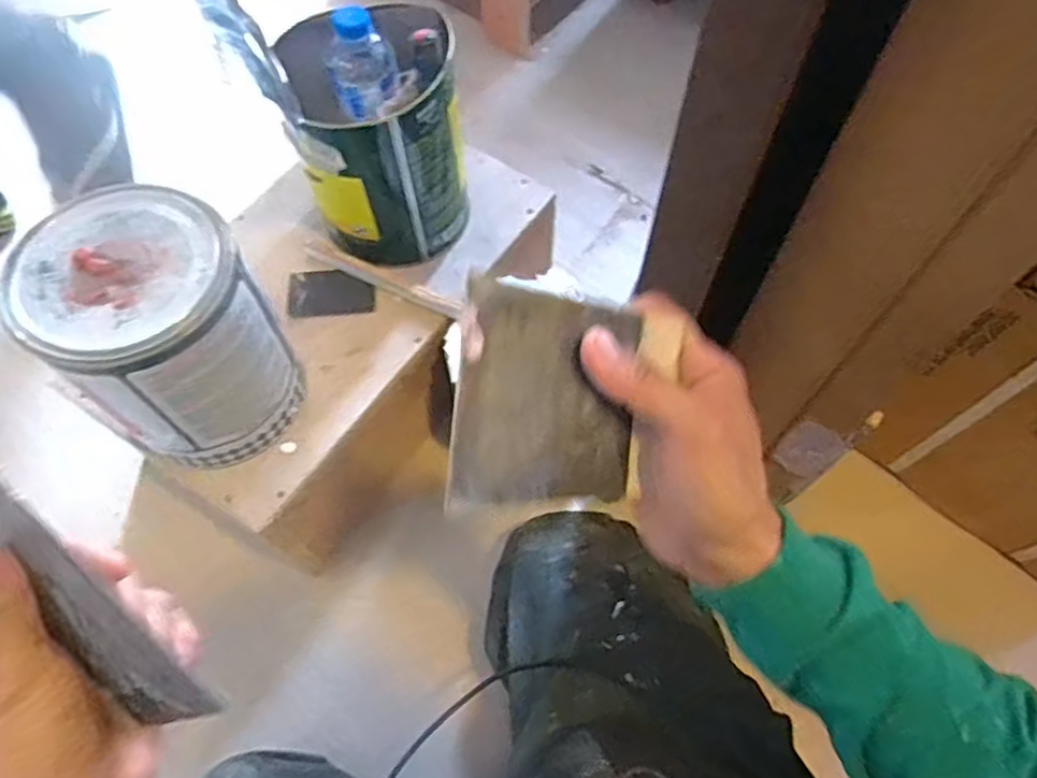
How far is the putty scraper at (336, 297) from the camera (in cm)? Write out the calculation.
Opposite edges: (287, 297), (375, 291)
Real size ≈ 9.4 cm
Size in the image = √((375 - 287)² + (297 - 291)²) = 88 px
Focal length ≈ 710 px
Distance = focal length × real size / size in the image = 710 × 9.4 / 88 = 75.8 cm
